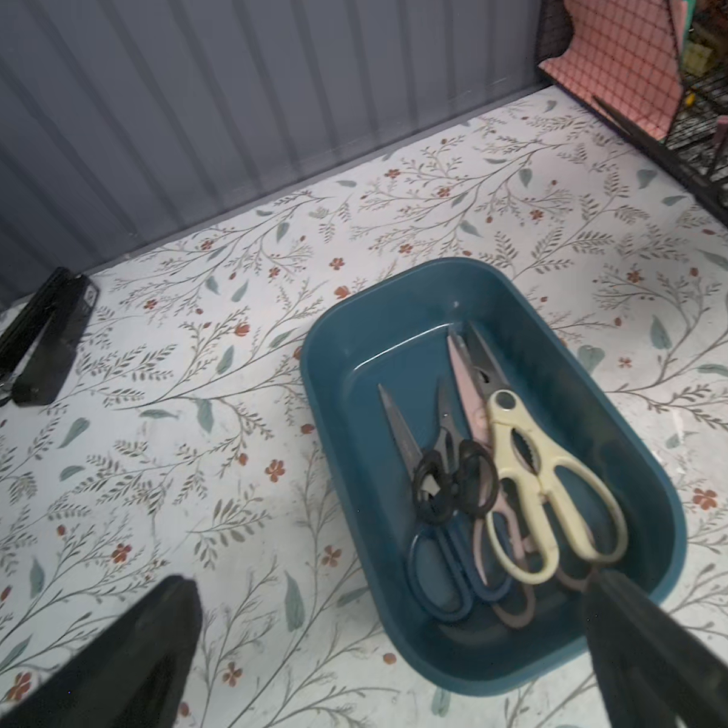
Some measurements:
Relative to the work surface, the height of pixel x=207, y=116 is 88 mm.
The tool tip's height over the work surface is 191 mm.
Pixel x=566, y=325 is 0 mm above the work surface.
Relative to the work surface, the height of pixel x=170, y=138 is 81 mm.
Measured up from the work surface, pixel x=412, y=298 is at 45 mm.
